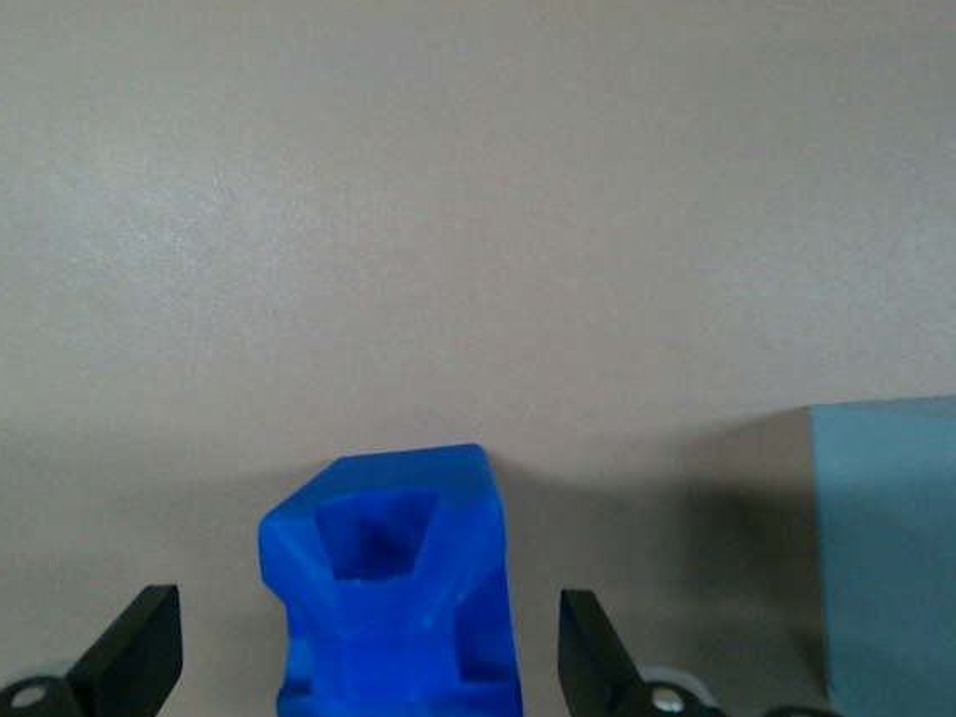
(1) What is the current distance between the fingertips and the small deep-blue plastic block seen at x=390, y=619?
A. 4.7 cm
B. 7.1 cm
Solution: A
